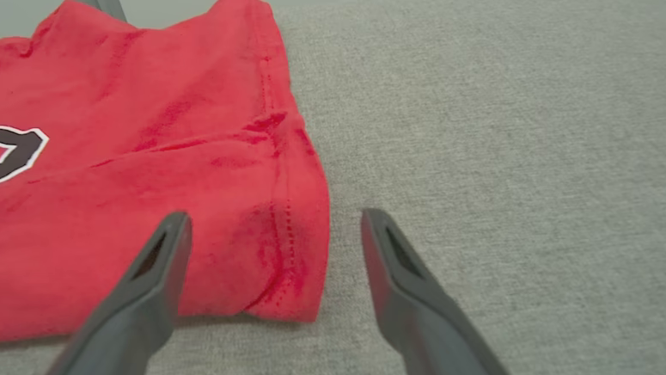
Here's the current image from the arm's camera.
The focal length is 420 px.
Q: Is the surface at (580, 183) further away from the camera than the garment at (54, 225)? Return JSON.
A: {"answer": true}
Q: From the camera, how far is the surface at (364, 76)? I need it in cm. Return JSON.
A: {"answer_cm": 24.6}
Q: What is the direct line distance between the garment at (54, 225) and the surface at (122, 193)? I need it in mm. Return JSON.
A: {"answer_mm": 28}
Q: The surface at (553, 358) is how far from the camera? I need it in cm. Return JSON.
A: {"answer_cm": 13.7}
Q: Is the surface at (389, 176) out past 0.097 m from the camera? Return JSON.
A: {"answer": true}
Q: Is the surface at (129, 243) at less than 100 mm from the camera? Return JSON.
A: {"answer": false}
